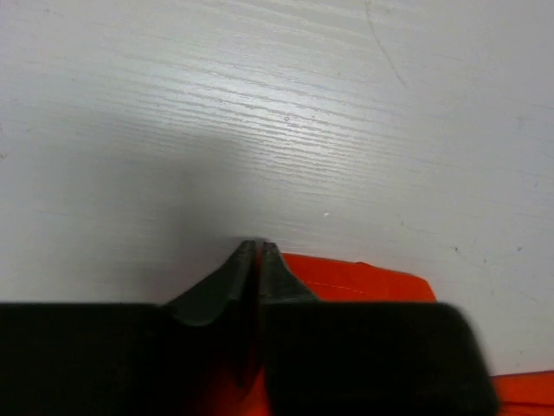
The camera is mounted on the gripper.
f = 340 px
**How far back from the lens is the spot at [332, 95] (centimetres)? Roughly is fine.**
15 centimetres

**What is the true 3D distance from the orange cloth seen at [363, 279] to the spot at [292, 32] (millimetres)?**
115 millimetres

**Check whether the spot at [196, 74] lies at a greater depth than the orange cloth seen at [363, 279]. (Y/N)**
N

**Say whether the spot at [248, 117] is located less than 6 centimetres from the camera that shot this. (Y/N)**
N

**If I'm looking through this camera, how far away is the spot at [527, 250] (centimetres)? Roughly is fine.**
18 centimetres

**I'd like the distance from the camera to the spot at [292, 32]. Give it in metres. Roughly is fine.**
0.14 metres

